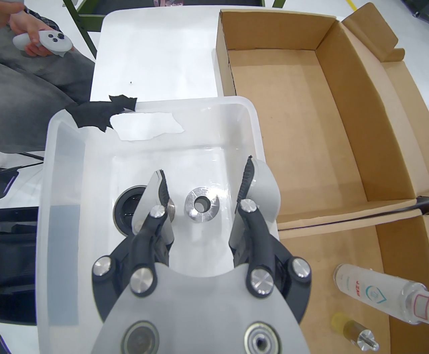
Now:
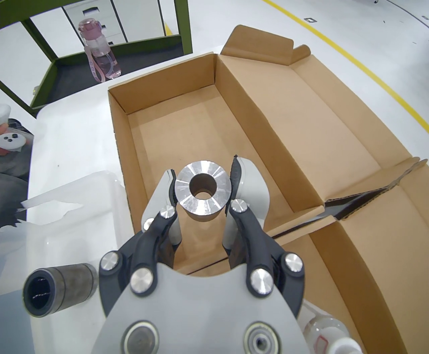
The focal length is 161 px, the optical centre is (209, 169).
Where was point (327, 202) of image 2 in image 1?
[418, 197]
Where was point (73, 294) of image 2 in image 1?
hidden
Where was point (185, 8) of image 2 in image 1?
out of view
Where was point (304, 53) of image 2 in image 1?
[399, 57]
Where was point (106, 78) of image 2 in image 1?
[165, 6]
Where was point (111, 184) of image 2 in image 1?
[251, 115]
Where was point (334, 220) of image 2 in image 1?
[418, 214]
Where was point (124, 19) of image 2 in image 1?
out of view
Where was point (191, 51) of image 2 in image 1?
[280, 7]
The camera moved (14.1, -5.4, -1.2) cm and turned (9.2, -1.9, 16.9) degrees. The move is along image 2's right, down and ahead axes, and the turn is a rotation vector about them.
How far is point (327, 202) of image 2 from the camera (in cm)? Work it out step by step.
Same point in image 1: (418, 197)
Lens distortion: too large to triangulate
Depth ≈ 17.3 cm
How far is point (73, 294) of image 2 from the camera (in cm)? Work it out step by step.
Same point in image 1: hidden, so can't triangulate
Depth ≈ 17.5 cm
